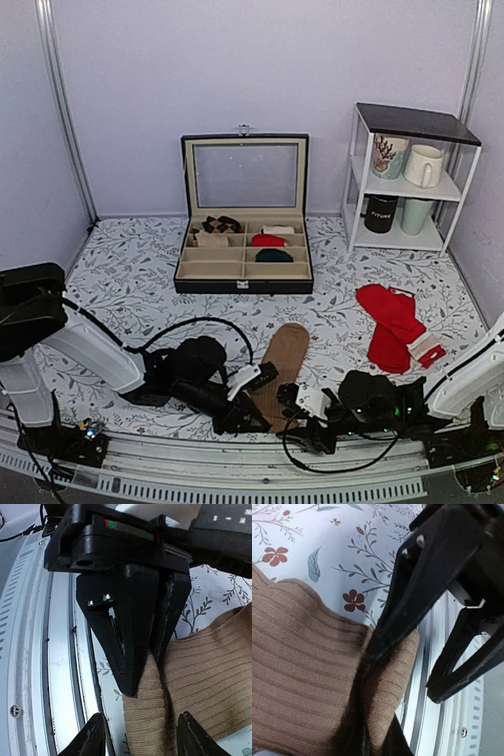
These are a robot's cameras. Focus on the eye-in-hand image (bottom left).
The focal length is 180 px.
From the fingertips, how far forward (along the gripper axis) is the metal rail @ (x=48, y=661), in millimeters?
Around 57 mm forward.
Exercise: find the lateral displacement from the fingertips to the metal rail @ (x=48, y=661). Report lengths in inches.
3.2 in to the left.
